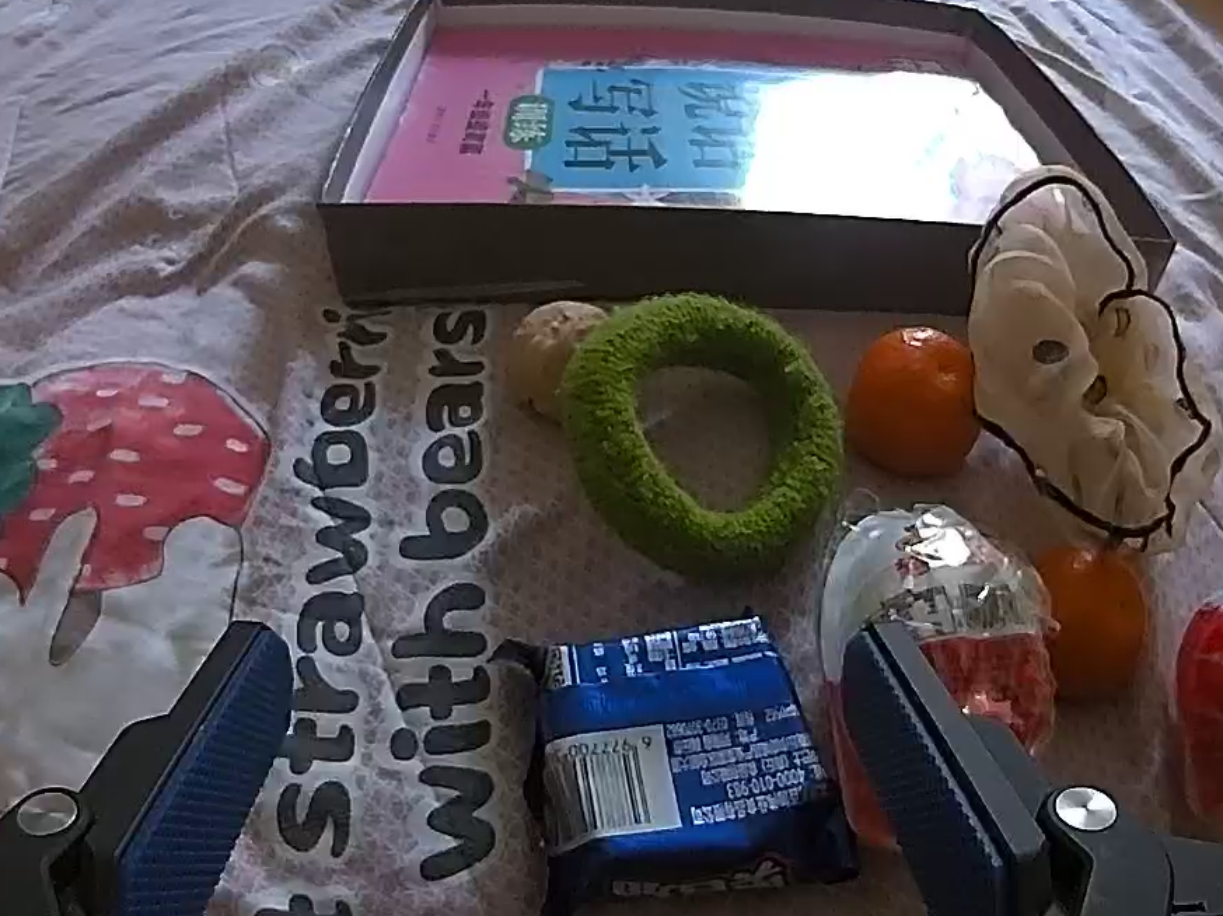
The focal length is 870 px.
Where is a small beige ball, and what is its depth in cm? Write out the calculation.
Position in the image: (555, 349)
Opposite edges: (522, 402), (571, 301)
Apparent span = √((571 - 522)² + (402 - 301)²) = 112 px
Actual span ≈ 3.0 cm
Distance = focal length × actual span / apparent span = 870 × 3.0 / 112 = 23.3 cm
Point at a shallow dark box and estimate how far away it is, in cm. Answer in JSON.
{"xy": [730, 272], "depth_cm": 26.9}
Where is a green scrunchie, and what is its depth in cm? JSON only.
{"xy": [618, 412], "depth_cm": 19.8}
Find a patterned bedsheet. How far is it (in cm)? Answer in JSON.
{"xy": [30, 230], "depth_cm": 30.4}
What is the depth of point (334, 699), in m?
0.18
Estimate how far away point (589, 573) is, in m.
0.21
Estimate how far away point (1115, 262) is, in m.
0.21
